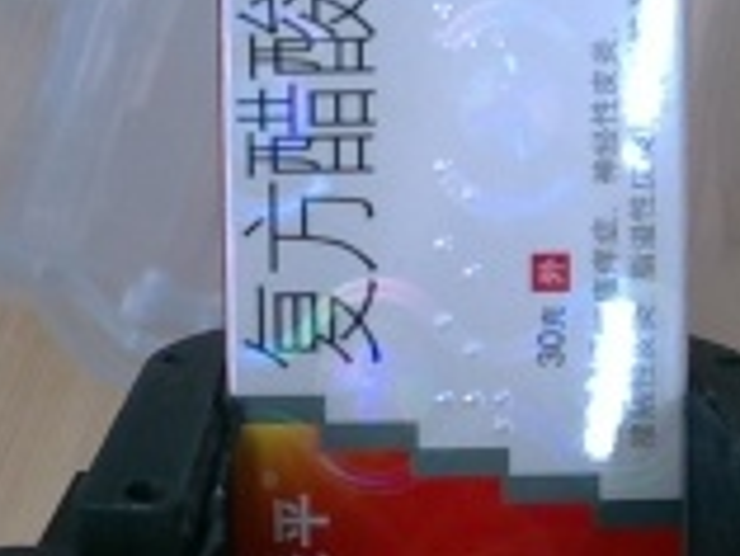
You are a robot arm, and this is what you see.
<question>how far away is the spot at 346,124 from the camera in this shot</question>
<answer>It's about 89 millimeters away.</answer>
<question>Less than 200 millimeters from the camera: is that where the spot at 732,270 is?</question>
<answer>No</answer>
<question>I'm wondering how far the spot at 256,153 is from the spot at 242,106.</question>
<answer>The distance is about 4 millimeters.</answer>
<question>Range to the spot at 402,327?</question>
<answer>88 millimeters from the camera.</answer>
